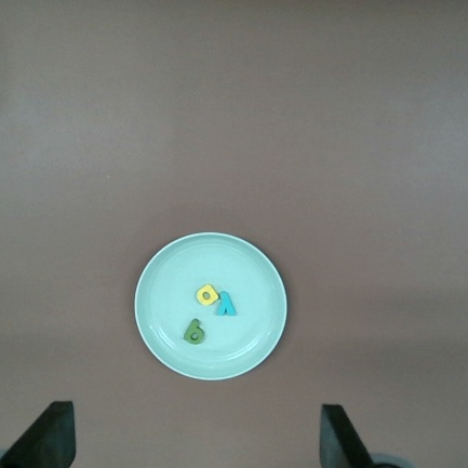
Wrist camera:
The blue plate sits 55.3 centimeters from the camera.
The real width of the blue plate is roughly 19.7 centimeters.
